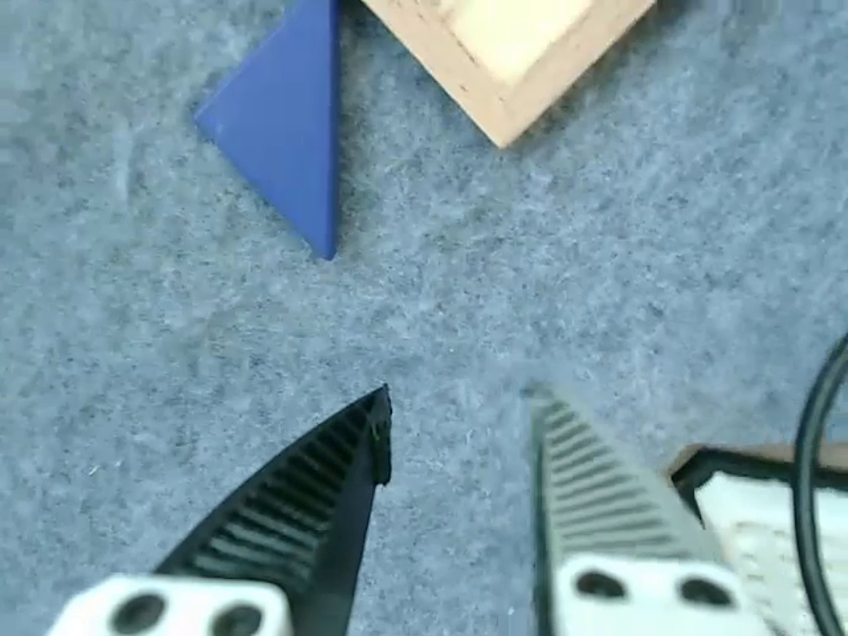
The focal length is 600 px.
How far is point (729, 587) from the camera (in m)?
0.07
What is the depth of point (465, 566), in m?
0.20
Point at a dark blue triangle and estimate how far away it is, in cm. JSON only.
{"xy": [286, 119], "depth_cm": 14.3}
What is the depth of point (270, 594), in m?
0.07
